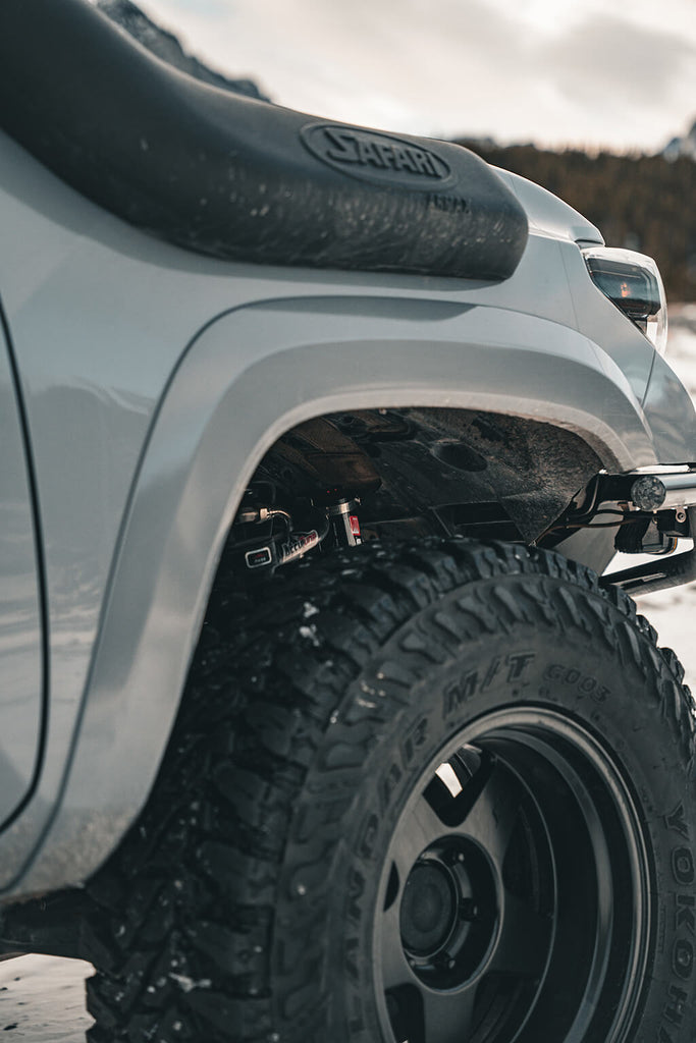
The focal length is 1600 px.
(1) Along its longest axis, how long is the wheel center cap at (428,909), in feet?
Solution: About 0.3 ft.
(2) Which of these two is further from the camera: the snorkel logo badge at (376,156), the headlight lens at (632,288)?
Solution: The headlight lens.
